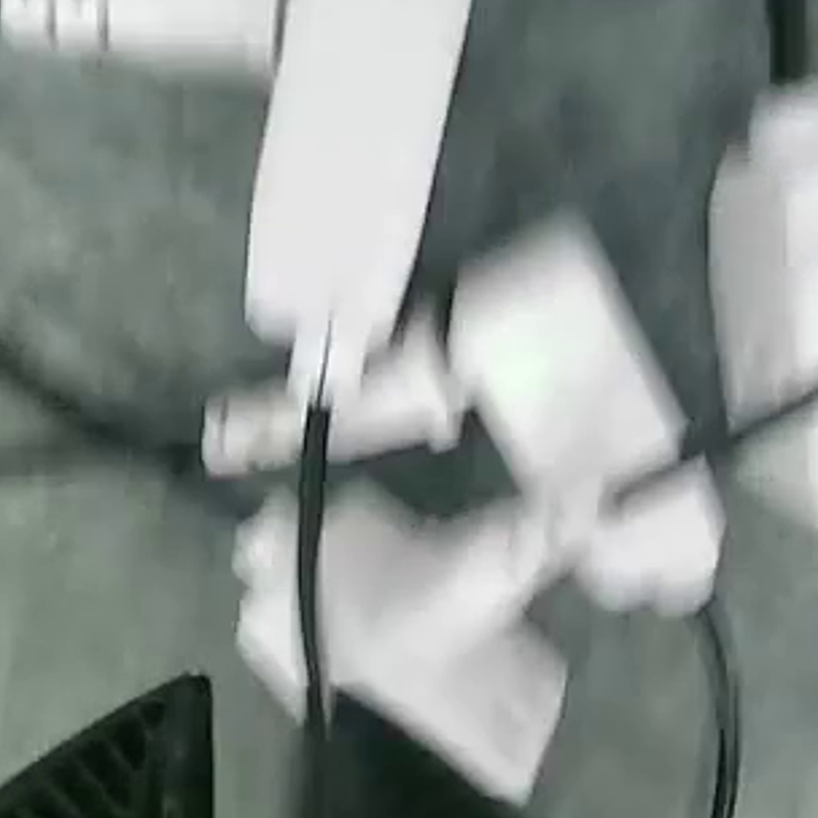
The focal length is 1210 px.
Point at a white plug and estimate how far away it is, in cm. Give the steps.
Location: (555, 364)
Opposite edges: (513, 468), (668, 392)
Span in the image = √((668 − 513)² + (468 − 392)²) = 173 px
Real span ≈ 2.3 cm
Distance from the camera = focal length × real span ÷ span in the image = 1210 × 2.3 ÷ 173 = 16.1 cm
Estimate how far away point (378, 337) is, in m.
0.154
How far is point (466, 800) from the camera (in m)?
0.111
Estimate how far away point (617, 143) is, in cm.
17.7
